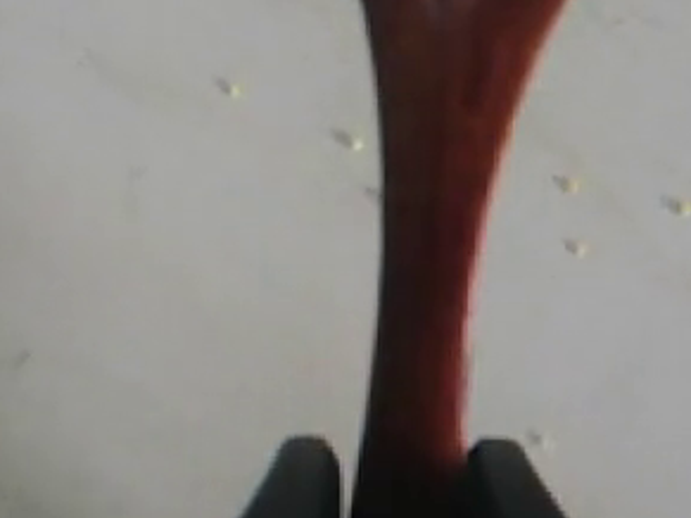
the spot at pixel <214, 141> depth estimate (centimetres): 15.8
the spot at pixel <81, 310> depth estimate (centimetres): 15.7
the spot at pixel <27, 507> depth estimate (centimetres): 15.6
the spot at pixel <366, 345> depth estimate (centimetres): 15.7
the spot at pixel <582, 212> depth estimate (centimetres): 15.8
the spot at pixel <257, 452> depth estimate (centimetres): 15.6
